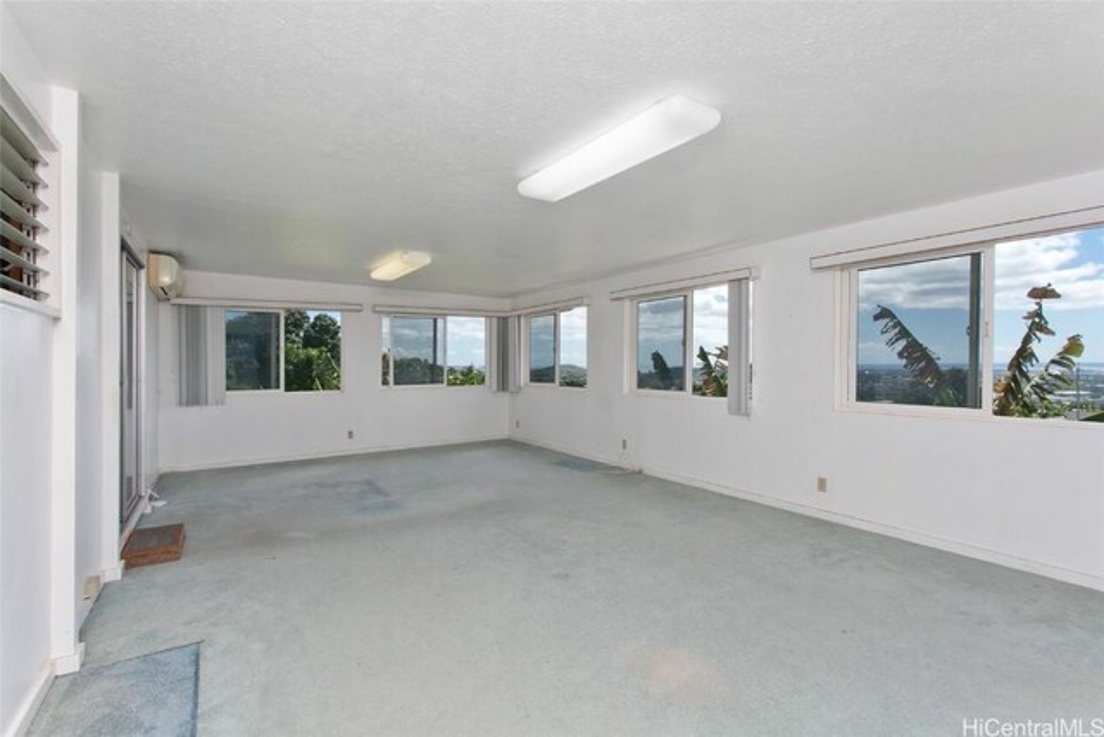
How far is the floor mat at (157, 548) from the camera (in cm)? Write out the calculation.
Edges: (121, 551), (185, 540)
True span ~ 37.7 cm
Span in pixels = sqrt((185 - 121)**2 + (551 - 540)**2) = 65 px
Focal length ~ 530 px
Depth = focal length * true span / span in pixels = 530 * 37.7 / 65 = 307.4 cm
